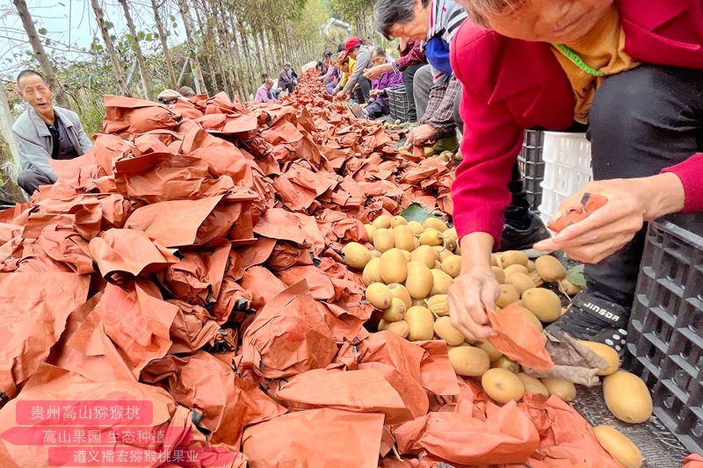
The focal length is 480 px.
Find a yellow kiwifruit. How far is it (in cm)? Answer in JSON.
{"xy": [627, 397], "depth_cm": 57.5}
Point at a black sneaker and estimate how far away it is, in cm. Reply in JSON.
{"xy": [594, 321], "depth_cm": 64.3}
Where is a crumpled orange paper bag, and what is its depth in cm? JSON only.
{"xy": [213, 395], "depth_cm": 54.3}
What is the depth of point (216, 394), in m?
0.543
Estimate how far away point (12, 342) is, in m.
0.553
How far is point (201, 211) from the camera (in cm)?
69.3
